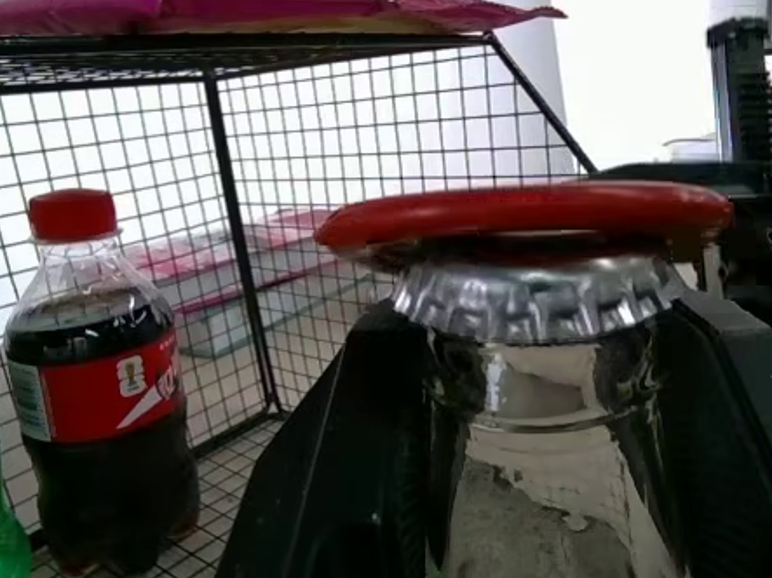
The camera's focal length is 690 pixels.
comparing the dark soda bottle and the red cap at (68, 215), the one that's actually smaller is the red cap.
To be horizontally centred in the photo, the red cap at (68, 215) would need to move right.
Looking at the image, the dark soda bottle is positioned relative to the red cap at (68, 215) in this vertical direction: down.
